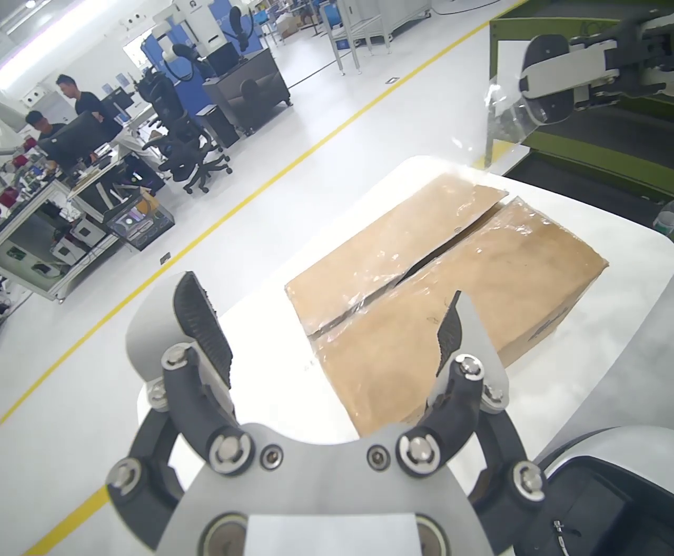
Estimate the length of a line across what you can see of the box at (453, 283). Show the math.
Real span: about 30.7 cm
Edge pixels: (325, 373), (548, 219)
Apparent span = sqrt((548 - 325)^2 + (373 - 219)^2) = 271 px
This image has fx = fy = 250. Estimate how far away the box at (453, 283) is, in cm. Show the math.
Distance = focal length * real span / apparent span = 250 * 30.7 / 271 = 28.3 cm
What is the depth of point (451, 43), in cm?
268.8
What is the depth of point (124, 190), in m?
2.75
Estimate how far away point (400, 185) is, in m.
0.66
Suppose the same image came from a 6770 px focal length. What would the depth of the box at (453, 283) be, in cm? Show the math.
Distance = focal length * real span / apparent span = 6770 * 30.7 / 271 = 766.9 cm
